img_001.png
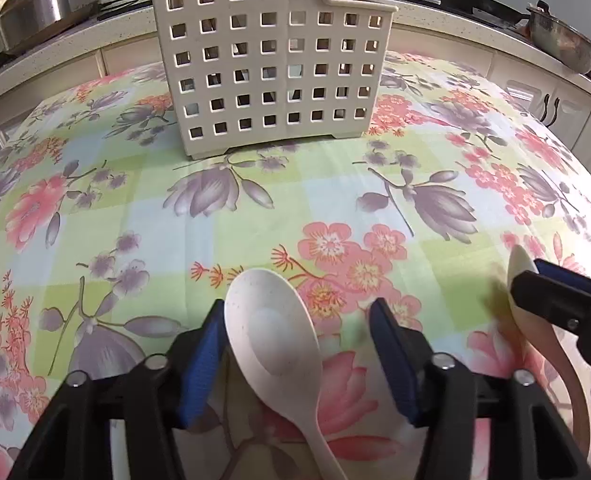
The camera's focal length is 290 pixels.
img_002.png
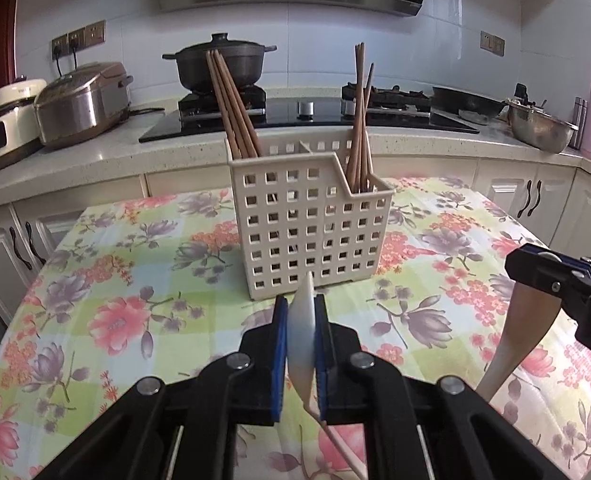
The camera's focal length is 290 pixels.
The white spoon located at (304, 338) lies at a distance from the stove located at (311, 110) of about 55.6 centimeters.
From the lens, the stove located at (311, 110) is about 56.6 centimeters away.
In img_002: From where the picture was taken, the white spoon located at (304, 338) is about 10.2 centimeters away.
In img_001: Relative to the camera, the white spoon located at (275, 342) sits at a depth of 11.2 centimeters.
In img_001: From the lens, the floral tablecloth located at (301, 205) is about 17.3 centimeters away.
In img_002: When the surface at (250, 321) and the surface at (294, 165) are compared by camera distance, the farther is the surface at (250, 321).
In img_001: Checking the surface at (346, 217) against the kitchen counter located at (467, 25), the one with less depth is the surface at (346, 217).
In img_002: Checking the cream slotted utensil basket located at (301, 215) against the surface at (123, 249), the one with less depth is the cream slotted utensil basket located at (301, 215).
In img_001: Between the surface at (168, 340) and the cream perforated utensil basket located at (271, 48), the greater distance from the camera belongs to the cream perforated utensil basket located at (271, 48).
